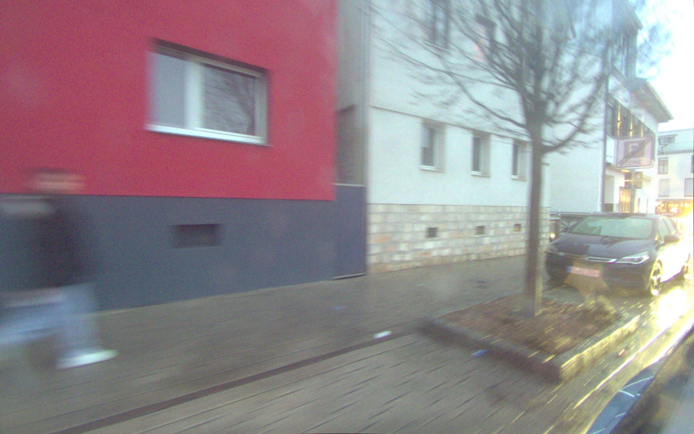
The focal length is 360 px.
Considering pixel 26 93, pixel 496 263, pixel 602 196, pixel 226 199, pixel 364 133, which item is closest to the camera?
pixel 26 93

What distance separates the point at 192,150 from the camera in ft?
16.8

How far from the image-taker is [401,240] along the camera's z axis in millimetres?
7971

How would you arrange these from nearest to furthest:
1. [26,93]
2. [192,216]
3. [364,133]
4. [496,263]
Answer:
1. [26,93]
2. [192,216]
3. [364,133]
4. [496,263]

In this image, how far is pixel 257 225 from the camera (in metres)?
5.79

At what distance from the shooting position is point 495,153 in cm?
996

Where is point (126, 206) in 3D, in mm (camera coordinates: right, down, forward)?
(-2788, -76, 4639)

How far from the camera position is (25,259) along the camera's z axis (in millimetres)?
2723

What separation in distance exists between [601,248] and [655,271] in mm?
846

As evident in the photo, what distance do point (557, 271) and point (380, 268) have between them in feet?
11.4

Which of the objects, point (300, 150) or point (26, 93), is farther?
point (300, 150)

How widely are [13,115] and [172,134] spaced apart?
1.62 meters

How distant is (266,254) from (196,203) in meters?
1.39

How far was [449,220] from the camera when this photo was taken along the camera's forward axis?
29.2ft

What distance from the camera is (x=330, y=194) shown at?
6.72 m

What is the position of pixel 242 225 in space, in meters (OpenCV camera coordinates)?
(-1.58, 0.19, 5.65)

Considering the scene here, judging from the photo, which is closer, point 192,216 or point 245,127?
point 192,216

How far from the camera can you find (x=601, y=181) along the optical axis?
48.7 ft

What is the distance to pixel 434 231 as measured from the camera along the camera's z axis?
8.76 metres

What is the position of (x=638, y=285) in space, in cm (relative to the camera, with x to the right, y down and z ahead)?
(513, 120, 620)

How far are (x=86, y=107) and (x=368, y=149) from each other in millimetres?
4797

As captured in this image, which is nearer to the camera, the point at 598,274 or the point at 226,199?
the point at 226,199

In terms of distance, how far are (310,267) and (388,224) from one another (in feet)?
6.97
